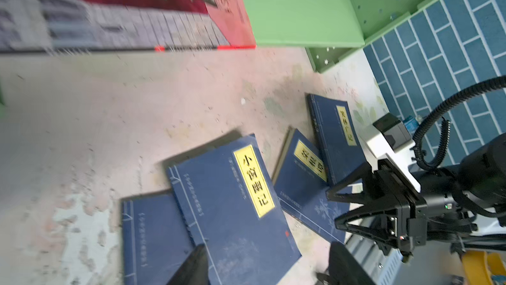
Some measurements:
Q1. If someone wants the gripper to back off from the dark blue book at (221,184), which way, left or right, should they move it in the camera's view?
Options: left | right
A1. right

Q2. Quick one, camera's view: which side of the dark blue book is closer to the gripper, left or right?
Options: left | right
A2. right

